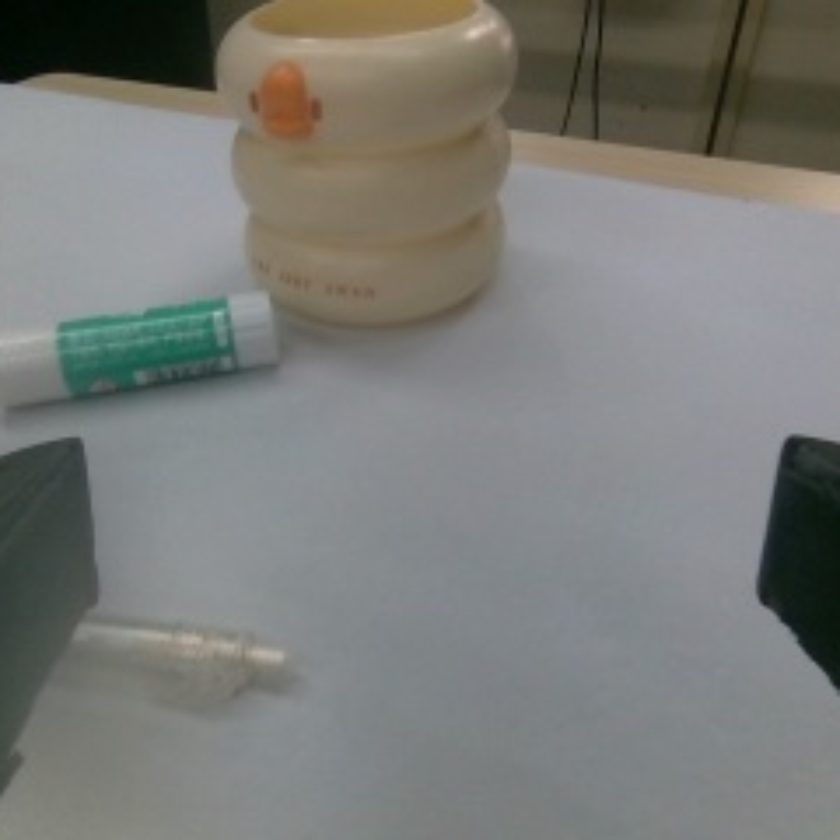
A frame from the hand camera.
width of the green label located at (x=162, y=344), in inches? about 0.9 inches
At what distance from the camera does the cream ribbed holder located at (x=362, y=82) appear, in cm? about 22.3 centimetres
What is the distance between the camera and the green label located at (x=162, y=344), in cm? about 24.9 centimetres
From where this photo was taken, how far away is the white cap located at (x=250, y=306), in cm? about 25.4 centimetres
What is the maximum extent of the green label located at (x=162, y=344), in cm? about 5.5 centimetres
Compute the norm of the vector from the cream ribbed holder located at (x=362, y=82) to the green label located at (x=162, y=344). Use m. about 0.102 metres
